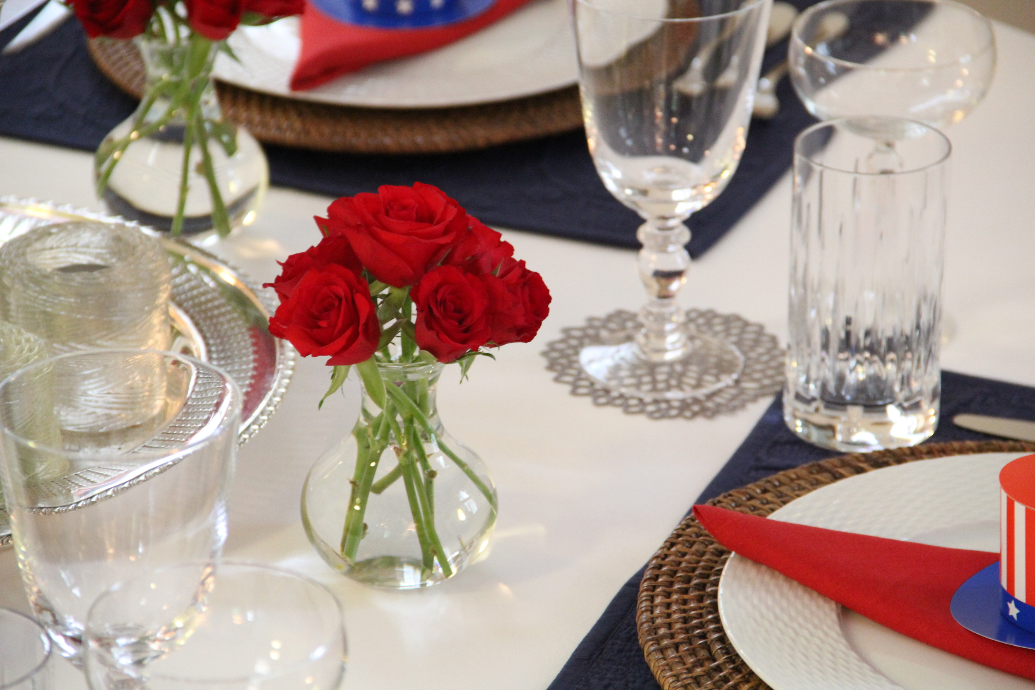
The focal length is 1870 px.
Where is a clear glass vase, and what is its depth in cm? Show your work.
Pixel: (400, 489)
Edges: (395, 587), (406, 365)
Size in pixels = √((406 − 395)² + (587 − 365)²) = 222 px
Real size ≈ 8.4 cm
Distance from the camera = focal length × real size / size in pixels = 1870 × 8.4 / 222 = 70.8 cm
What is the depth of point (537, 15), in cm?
115.7
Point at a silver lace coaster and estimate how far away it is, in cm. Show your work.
Pixel: (700, 322)
Edges: (542, 355), (783, 367)
Size in pixels = √((783 − 542)² + (367 − 355)²) = 241 px
Real size ≈ 11.3 cm
Distance from the camera = focal length × real size / size in pixels = 1870 × 11.3 / 241 = 87.7 cm
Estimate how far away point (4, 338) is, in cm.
72.7
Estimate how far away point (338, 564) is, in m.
0.72
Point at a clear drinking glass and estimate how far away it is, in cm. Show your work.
Pixel: (867, 284)
Edges: (858, 448), (874, 116)
Size in pixels = √((874 − 858)² + (448 − 116)²) = 332 px
Real size ≈ 14.1 cm
Distance from the camera = focal length × real size / size in pixels = 1870 × 14.1 / 332 = 79.4 cm
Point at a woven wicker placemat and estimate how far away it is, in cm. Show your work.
Pixel: (367, 121)
Edges: (93, 59), (578, 125)
Size in pixels = √((578 − 93)² + (125 − 59)²) = 489 px
Real size ≈ 27.5 cm
Distance from the camera = focal length × real size / size in pixels = 1870 × 27.5 / 489 = 105.2 cm
